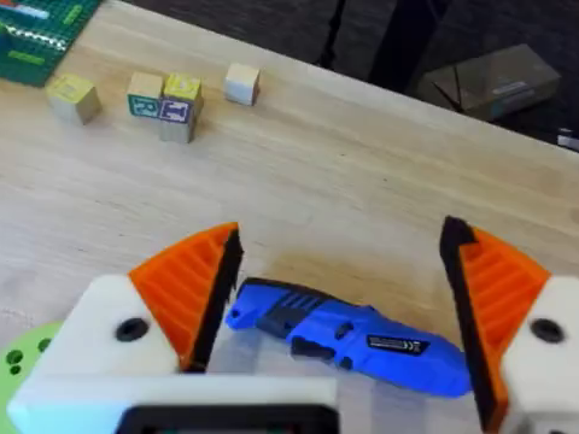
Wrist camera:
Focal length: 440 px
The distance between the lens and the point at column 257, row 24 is 1.8 meters.
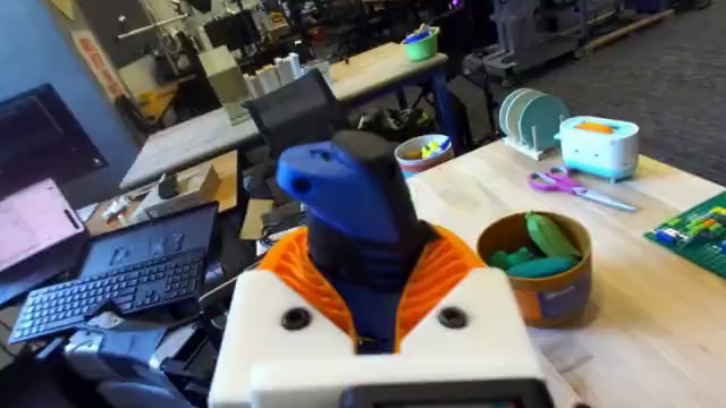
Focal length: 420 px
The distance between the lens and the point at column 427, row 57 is 1.8 meters.
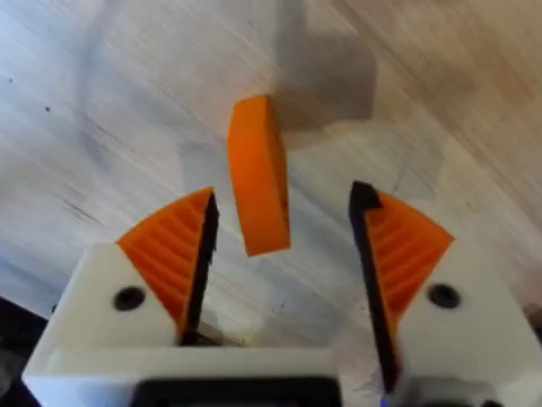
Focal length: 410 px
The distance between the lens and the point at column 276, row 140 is 0.2 meters.
